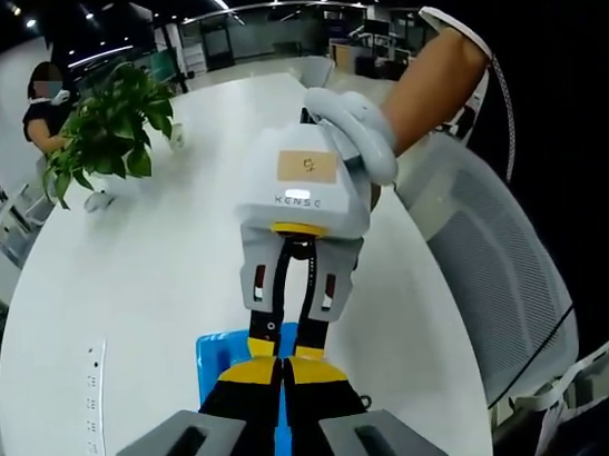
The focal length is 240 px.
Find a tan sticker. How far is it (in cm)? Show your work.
Position in the image: (300, 166)
Endpoints: (279, 165), (336, 168)
Size in pixels = √((336 - 279)² + (168 - 165)²) = 57 px
True size ≈ 2.5 cm
Distance = focal length × true size / size in pixels = 240 × 2.5 / 57 = 10.5 cm
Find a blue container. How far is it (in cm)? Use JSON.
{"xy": [220, 350], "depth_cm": 27.5}
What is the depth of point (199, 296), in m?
0.34
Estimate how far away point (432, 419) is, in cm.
19.1
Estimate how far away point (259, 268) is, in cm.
16.7
